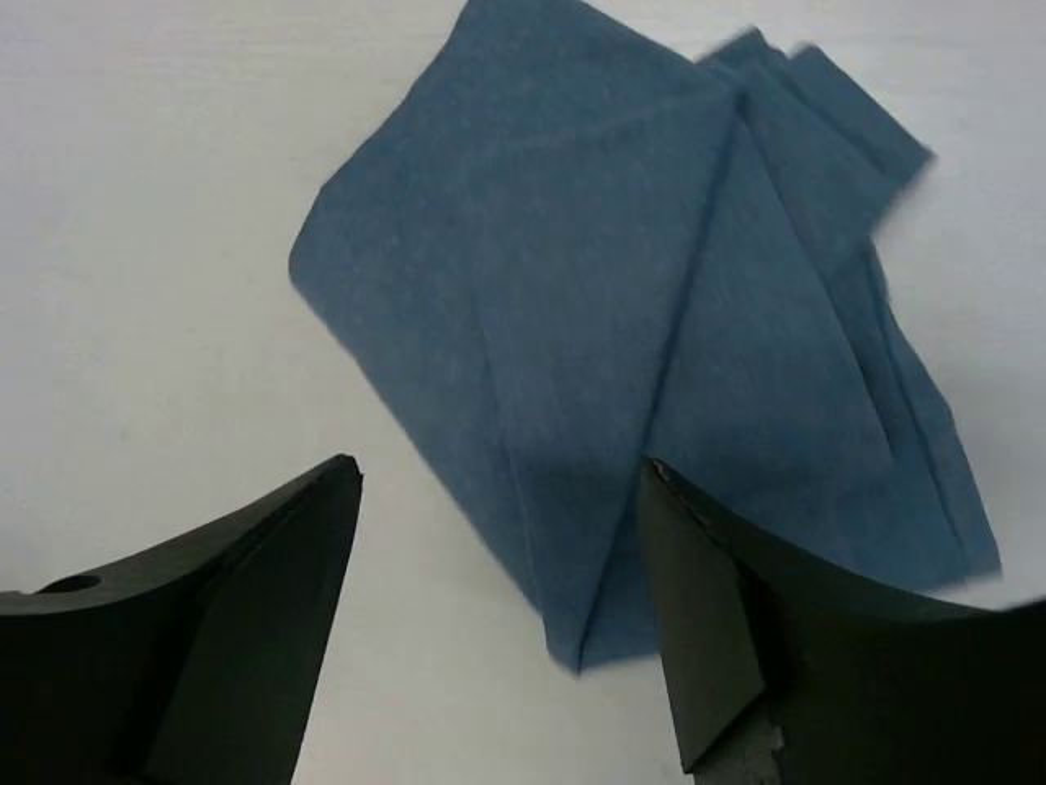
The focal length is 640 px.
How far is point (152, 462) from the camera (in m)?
0.323
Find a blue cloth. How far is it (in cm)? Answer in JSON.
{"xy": [541, 277], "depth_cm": 21.7}
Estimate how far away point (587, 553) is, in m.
0.260
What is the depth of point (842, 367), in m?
0.211
